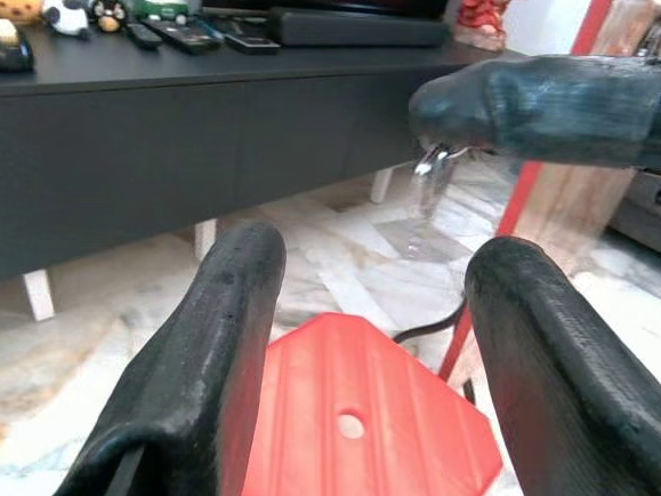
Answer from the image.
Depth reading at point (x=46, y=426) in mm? 848
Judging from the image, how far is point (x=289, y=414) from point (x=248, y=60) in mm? 796
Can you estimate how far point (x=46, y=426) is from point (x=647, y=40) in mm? 1120
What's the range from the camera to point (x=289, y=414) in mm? 469
